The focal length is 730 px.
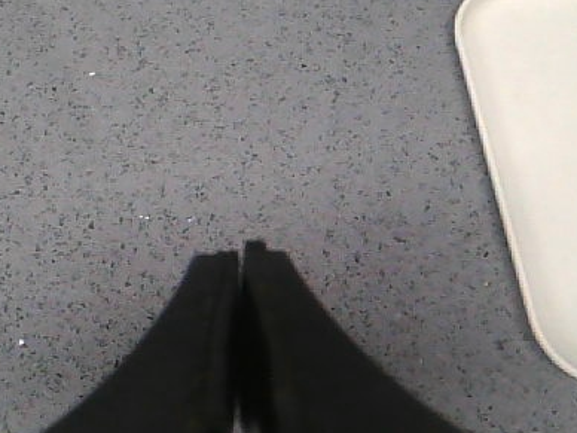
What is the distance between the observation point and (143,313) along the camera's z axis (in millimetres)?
367

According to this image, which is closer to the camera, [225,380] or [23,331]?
[225,380]

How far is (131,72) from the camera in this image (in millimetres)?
410

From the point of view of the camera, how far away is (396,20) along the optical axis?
420mm

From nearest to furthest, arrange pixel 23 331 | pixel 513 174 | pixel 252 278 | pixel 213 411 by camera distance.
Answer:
pixel 213 411 → pixel 252 278 → pixel 23 331 → pixel 513 174

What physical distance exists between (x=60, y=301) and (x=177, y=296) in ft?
0.92

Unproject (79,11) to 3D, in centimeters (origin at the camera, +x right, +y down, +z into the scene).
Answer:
(-12.6, -12.3, 42.3)

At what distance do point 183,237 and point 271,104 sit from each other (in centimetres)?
8.9

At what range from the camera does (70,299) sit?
0.37m

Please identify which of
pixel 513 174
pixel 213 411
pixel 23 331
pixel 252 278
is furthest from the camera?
pixel 513 174

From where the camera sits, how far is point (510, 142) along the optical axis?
0.39 metres

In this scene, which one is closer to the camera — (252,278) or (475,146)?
(252,278)

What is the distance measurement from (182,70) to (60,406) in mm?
188

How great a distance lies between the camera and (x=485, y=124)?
388mm

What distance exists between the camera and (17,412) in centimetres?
35.2

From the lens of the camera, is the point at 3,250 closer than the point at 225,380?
No

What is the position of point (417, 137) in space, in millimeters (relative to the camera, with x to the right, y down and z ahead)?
(69, -43, 397)

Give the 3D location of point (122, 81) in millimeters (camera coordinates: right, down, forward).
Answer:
(-95, -77, 408)

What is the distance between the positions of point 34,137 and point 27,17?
8.2 cm

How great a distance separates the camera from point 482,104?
400 millimetres

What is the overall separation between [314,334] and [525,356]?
29.4 cm

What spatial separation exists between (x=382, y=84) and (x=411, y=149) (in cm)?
4.2

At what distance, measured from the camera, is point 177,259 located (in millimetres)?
376
